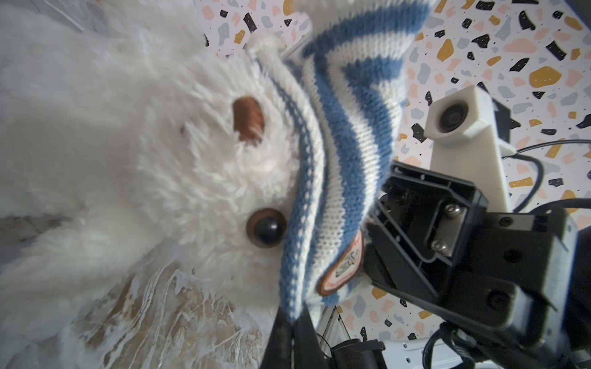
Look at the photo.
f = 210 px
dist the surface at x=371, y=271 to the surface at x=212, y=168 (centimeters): 10.9
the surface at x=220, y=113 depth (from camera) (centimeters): 6.3
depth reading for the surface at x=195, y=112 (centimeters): 6.3
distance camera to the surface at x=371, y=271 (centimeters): 12.6
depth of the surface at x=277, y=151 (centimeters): 6.7
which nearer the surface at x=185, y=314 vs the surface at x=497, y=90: surface at x=185, y=314
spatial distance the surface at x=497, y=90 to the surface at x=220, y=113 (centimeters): 85.4
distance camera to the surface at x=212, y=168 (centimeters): 6.5
